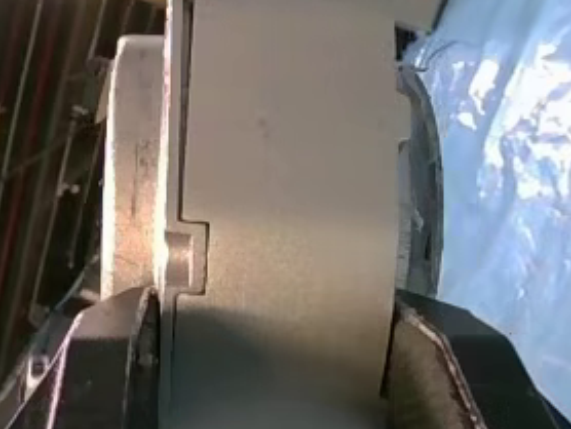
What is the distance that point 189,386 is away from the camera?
0.090 metres

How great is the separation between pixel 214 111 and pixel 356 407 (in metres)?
0.036

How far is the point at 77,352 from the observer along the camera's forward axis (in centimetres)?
7.4

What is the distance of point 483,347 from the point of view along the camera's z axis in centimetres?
7.9

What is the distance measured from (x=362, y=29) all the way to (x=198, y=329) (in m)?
0.038

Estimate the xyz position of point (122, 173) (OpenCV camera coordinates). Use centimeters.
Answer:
(-2.3, -0.6, 11.2)

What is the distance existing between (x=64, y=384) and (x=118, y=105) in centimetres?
5.3

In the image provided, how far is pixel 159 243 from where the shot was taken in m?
0.091

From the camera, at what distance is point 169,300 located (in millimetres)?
86

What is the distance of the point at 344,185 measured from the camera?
88mm

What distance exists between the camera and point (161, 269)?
0.290 feet

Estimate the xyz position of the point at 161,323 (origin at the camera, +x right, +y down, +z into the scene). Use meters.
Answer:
(-0.013, 0.012, 0.087)

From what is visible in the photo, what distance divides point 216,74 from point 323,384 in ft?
0.119

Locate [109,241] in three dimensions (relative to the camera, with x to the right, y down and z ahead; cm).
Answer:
(-2.4, 0.4, 11.0)

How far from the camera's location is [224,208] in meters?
0.087

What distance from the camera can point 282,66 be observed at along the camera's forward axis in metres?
0.091
